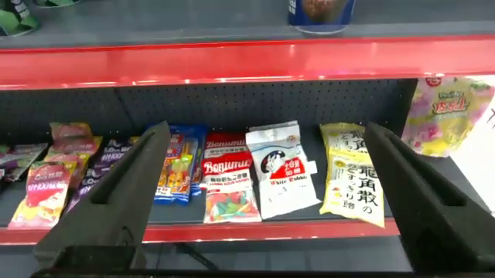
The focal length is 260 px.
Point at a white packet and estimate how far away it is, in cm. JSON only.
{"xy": [282, 166], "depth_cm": 60.6}
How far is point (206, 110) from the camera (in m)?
0.696
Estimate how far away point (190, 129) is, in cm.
70.5
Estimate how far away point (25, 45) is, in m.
0.260
